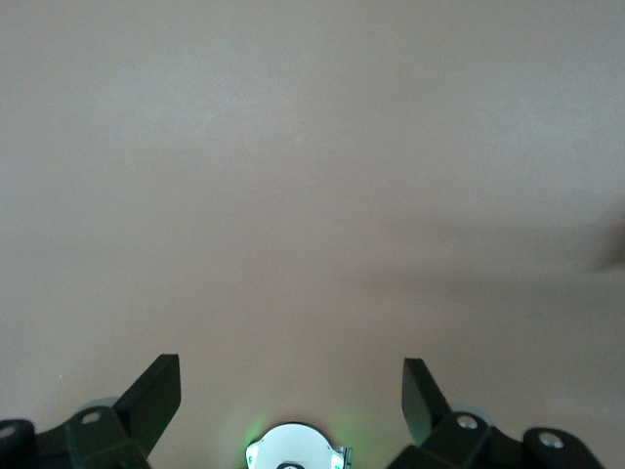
Which one is more distant from the lens: pixel (553, 274) or pixel (132, 429)? Reply in plain English.
Between pixel (132, 429) and pixel (553, 274), the one that lies farther from the camera is pixel (553, 274).

For this image, determine the depth of pixel (375, 209). [centimeters] Reply in plain English.
From the lens, pixel (375, 209) is about 59.9 cm away.

Estimate how far from the lens pixel (181, 292) is. [centimeters] Reply in plain English.
The range from the camera to pixel (181, 292) is 65.4 cm.

Estimate how far from the lens pixel (20, 283) is. [centimeters] Reply in plain English.
The z-distance from the camera to pixel (20, 283) is 67.3 cm.

how far pixel (20, 283) from pixel (553, 274)
[centimeters] Reply in plain English.
The actual distance between pixel (20, 283) and pixel (553, 274) is close to 91.4 cm.

What's the camera's distance to pixel (160, 274) in centimeters? Reply in plain English.
The picture puts pixel (160, 274) at a depth of 64.9 cm.

Find the distance between pixel (386, 150) and the camera. [centimeters] Reply in plain English.
From where the picture was taken, pixel (386, 150) is about 58.0 cm away.

